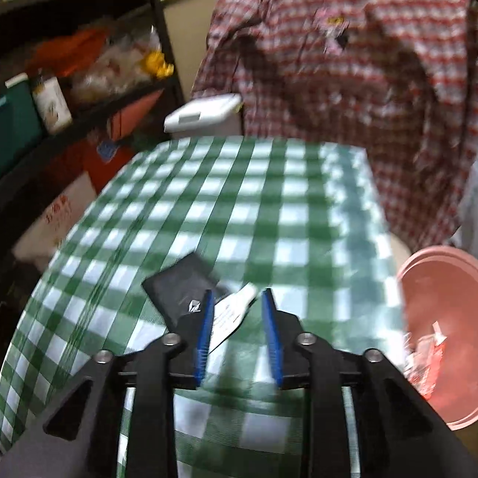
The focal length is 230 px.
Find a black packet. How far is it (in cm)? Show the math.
Location: (182, 284)
Opposite edges: (155, 307), (212, 270)
Span in the image = sqrt((212 - 155)^2 + (307 - 270)^2) = 68 px
Real span ≈ 6.9 cm
Depth = focal length * real span / span in the image = 230 * 6.9 / 68 = 23.3 cm
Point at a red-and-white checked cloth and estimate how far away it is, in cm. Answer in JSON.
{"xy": [279, 60], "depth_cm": 49.3}
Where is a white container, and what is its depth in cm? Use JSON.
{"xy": [215, 115], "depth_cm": 52.4}
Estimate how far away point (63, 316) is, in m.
0.208
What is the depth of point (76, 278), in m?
0.246
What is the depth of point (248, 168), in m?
0.353
